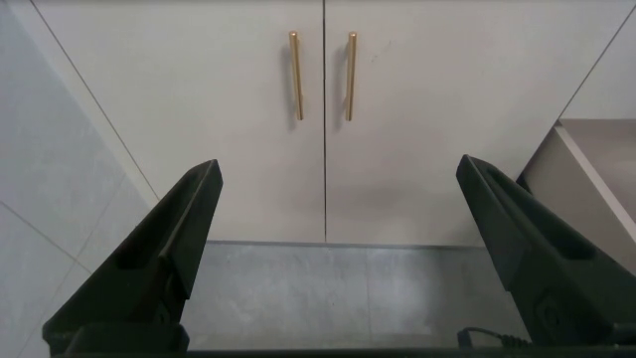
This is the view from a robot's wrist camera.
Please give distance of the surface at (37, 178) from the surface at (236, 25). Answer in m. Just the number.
0.384

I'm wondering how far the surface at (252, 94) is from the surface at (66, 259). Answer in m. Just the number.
0.423

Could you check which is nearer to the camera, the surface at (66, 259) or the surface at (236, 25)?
surface at (236, 25)

